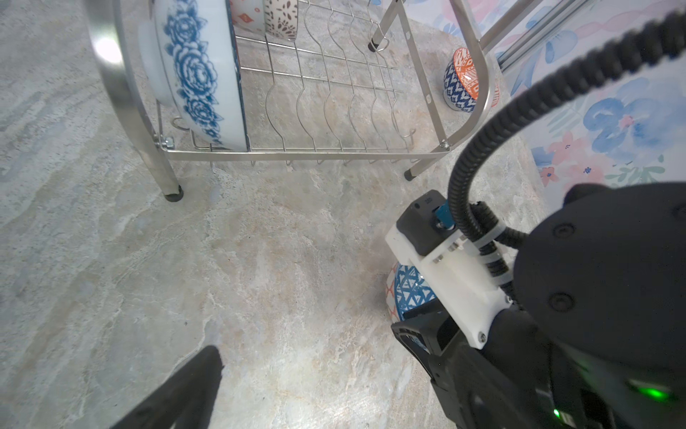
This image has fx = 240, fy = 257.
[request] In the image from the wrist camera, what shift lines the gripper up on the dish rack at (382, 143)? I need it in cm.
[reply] Right 7.4 cm, then up 1.8 cm
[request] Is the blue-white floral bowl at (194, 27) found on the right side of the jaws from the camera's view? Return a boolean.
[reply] False
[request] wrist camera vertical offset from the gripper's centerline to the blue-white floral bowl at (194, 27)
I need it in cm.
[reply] Up 11.7 cm
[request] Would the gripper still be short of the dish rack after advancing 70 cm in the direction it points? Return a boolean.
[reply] False
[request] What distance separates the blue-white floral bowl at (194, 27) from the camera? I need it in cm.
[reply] 13.4 cm
